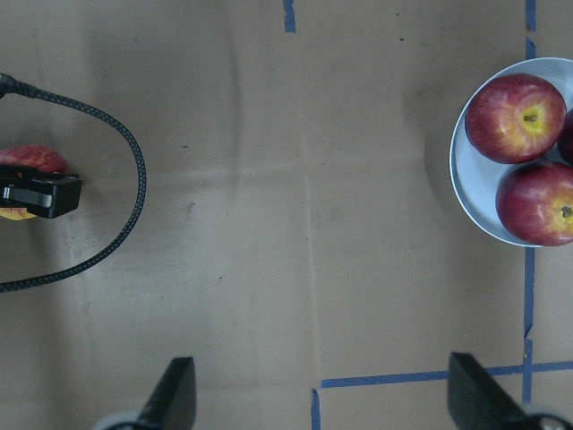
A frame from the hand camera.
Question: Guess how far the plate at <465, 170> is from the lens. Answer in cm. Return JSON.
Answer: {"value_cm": 41.7}

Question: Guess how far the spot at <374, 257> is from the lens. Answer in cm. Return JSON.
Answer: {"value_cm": 43.9}

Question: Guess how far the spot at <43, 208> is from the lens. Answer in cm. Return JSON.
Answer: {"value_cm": 32.1}

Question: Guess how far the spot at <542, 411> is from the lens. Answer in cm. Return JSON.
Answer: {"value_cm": 46.5}

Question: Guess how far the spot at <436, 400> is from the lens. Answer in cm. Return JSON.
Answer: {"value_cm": 46.3}

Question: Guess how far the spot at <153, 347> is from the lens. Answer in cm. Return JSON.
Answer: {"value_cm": 45.1}

